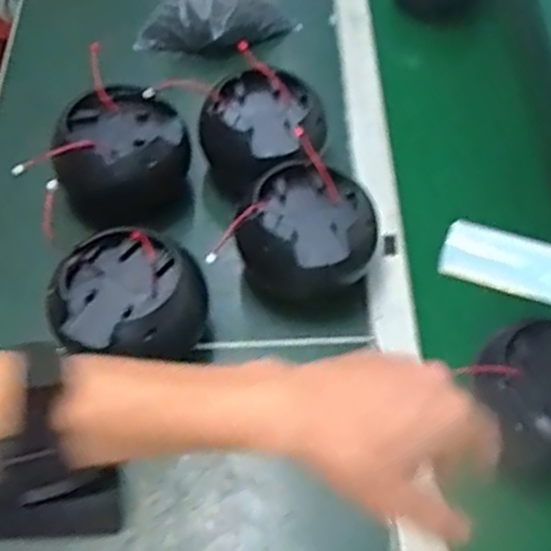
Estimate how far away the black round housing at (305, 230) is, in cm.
73.4
